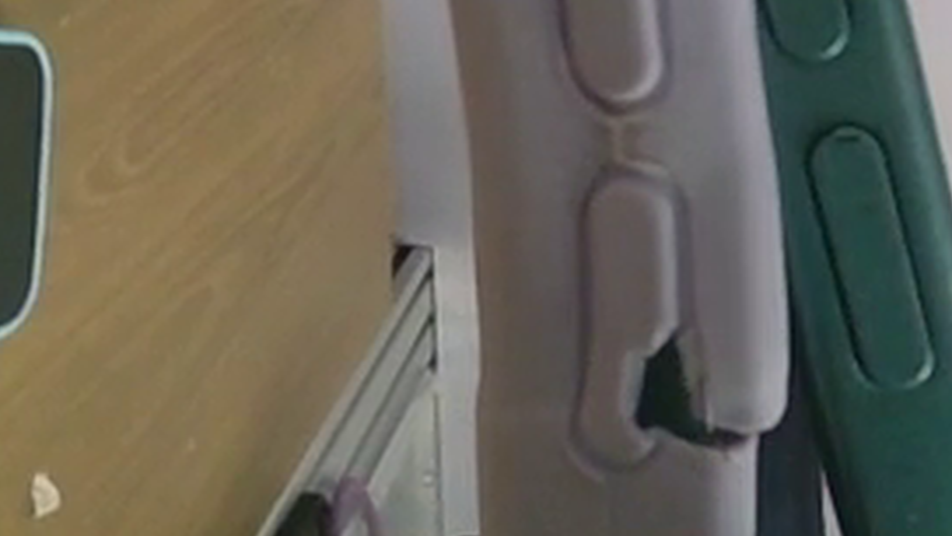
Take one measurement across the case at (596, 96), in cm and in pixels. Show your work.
Real size ≈ 1.2 cm
Edge pixels: (472, 110), (761, 79)
Apparent size = √((761 − 472)² + (110 − 79)²) = 291 px
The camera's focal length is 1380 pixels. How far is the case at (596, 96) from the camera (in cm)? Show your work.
Depth = focal length × real size / apparent size = 1380 × 1.2 / 291 = 5.7 cm
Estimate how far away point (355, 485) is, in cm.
66.5
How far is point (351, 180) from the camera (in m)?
0.647
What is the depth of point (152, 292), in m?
0.445
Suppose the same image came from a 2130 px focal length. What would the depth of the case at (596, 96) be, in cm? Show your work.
Depth = focal length × real size / apparent size = 2130 × 1.2 / 291 = 8.8 cm
